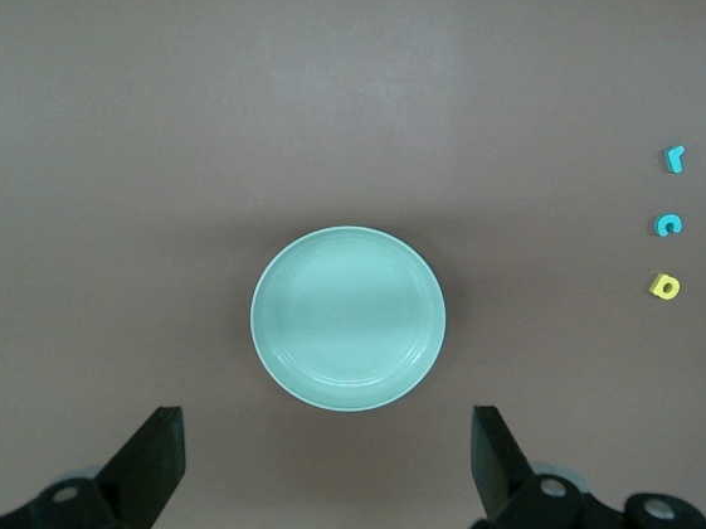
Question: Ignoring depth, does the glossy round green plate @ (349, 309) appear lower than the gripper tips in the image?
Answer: no

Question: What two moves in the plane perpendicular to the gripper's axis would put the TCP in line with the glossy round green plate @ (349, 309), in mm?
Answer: left 2 mm and down 49 mm

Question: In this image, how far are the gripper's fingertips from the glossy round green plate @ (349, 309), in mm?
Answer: 348 mm

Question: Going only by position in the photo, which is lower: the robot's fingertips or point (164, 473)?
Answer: point (164, 473)

